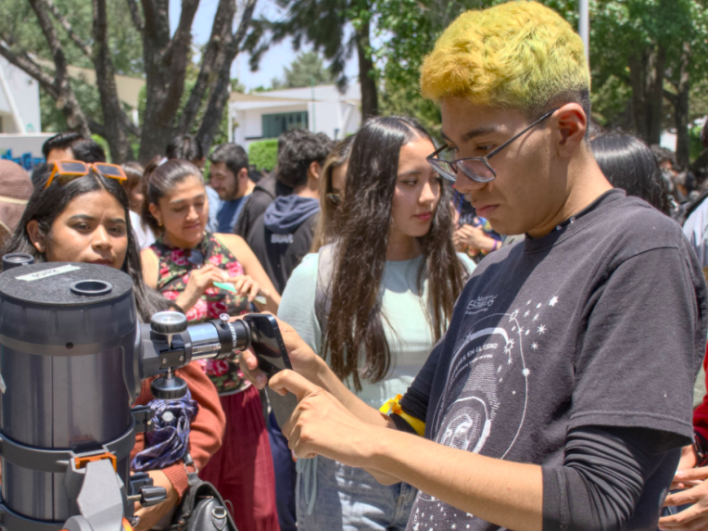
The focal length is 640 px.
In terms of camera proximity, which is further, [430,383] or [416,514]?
[430,383]

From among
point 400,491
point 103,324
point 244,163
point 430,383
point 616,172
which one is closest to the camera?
point 103,324

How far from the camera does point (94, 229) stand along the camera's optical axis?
222 cm

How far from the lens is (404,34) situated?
549 inches

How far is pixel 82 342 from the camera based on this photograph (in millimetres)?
983

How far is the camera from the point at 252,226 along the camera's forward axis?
500cm

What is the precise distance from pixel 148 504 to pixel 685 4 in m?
15.9

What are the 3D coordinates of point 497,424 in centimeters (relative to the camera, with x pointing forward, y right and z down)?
(119, 26, 29)

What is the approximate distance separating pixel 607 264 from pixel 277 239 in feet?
11.1

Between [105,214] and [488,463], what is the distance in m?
1.68

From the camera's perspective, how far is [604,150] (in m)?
2.74

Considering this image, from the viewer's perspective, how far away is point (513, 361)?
3.93 feet

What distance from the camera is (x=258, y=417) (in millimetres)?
3082

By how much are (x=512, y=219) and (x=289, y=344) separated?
2.06 feet

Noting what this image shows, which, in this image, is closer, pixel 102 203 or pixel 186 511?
pixel 186 511

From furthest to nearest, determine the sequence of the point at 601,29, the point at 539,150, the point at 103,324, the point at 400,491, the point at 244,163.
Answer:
the point at 601,29, the point at 244,163, the point at 400,491, the point at 539,150, the point at 103,324

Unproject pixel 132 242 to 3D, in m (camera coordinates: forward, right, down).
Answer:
(2.39, -0.83, -0.09)

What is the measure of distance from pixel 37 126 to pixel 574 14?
1911cm

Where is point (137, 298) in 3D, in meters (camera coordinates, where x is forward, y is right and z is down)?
(2.24, -0.76, 0.12)

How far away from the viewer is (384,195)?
238cm

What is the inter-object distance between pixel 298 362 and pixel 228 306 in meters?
1.67

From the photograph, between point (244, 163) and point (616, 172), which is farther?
point (244, 163)

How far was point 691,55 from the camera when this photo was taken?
17.3 m
